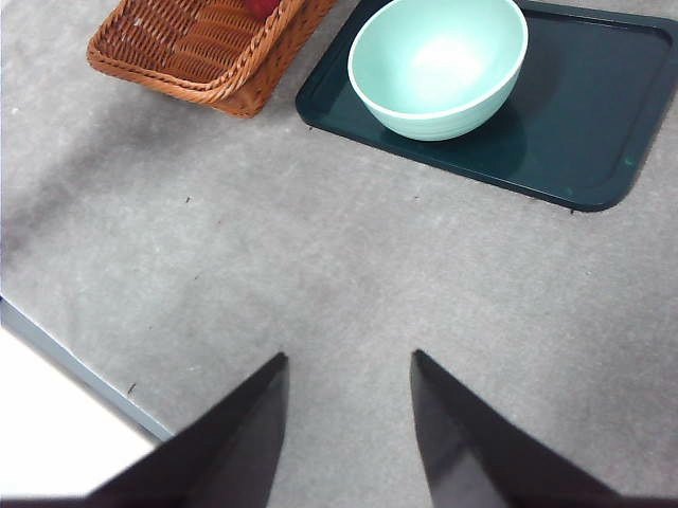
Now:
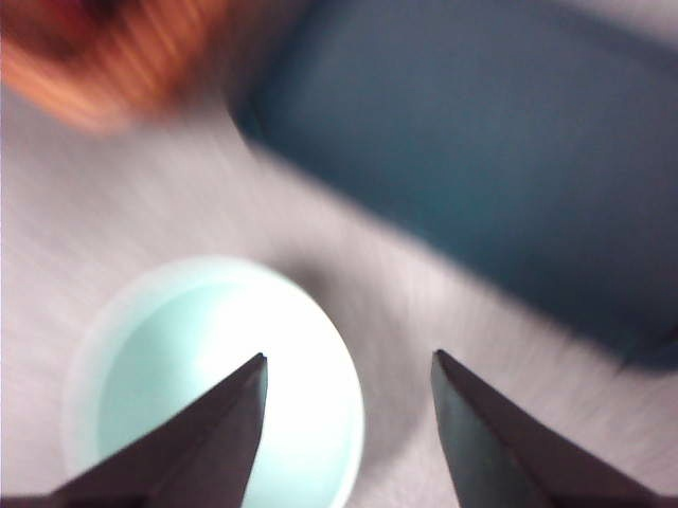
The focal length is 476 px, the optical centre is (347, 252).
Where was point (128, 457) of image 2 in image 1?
on the gripper
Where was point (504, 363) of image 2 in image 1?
[487, 223]
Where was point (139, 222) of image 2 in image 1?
[233, 175]
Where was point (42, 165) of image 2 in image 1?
[170, 151]
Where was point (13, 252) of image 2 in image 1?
[150, 205]
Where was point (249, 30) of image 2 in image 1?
[303, 53]
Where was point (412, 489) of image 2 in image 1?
[426, 312]
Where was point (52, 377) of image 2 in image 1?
[176, 275]
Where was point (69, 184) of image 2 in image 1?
[188, 159]
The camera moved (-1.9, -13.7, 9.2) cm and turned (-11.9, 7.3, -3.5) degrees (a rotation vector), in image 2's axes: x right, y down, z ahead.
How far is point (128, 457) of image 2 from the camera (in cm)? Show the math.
Match in image 1: it moves with the camera, so can't triangulate
Depth by eye ≈ 7.6 cm
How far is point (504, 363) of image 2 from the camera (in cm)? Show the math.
Match in image 1: (487, 223)
Lens distortion: small
With the camera's turn undone = (487, 223) rotated by (11.9, -7.3, 3.5) degrees = (431, 130)
Disparity in y = 130 - 363 = -233 px
Pixels from centre = 130 - 252 = -122 px
Depth = (focal length * move down - pixels from centre * move ahead) / disparity = (476 * (-13.7) - (-122) * 9.2) / (-233) = (-6521.2 - (-1122.4)) / (-233) = -5398.8 / (-233) = 23.2 cm
